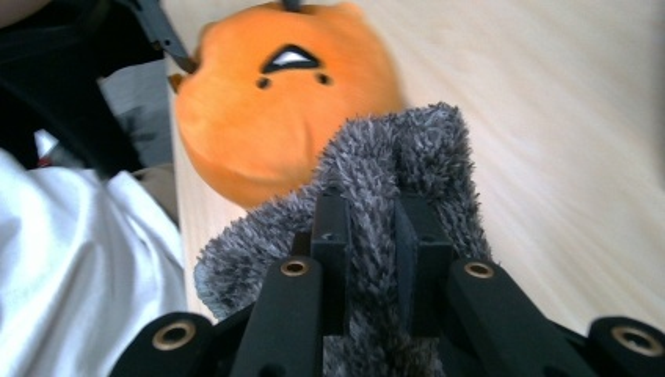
> distance camera the spot at column 167, row 222
335 mm.
> What depth does the camera see the spot at column 32, row 344 at?
229 mm.
> Tell me how far into the scene the spot at column 562, row 252 sits, measured from the camera.
179 mm.
